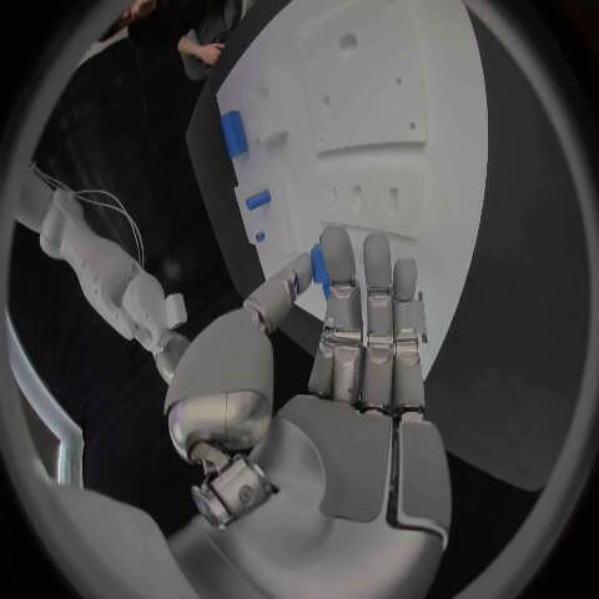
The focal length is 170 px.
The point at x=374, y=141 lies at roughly 107 mm from the camera.
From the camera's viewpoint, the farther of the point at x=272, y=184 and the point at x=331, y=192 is the point at x=272, y=184.
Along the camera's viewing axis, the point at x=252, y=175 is 250 mm out.
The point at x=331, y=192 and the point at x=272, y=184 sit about 102 mm from each other.
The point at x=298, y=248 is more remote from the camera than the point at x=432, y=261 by 129 mm.
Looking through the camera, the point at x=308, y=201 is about 196 mm away.
